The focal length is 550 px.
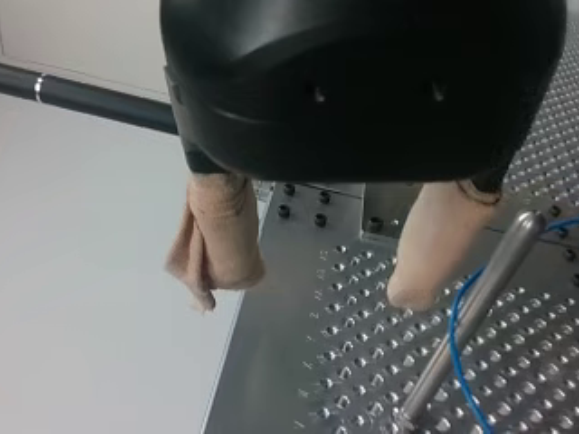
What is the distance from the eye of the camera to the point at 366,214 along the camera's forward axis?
1.463ft

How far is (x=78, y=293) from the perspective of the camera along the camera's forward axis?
4.173ft

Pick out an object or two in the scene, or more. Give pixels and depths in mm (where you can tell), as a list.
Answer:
- thin blue cable [453,344]
- upright metal post [469,313]: 252 mm

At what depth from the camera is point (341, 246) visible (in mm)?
420

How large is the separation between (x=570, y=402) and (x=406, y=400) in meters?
0.113

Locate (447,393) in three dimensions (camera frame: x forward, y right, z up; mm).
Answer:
(335, 98, -109)

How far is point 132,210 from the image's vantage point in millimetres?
1509

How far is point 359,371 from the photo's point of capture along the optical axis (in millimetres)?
335

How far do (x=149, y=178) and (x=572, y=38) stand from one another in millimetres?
1152

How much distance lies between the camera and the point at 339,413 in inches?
12.26

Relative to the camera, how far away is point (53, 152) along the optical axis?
1627 millimetres

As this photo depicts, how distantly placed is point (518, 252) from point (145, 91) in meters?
1.795

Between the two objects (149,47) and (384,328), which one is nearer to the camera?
(384,328)

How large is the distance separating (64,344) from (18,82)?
2.459ft

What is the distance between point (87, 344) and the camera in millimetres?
1176

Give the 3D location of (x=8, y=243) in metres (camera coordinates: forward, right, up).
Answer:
(1.342, -0.677, -0.064)

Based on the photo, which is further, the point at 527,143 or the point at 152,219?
the point at 152,219

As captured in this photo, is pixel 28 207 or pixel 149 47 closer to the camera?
pixel 28 207
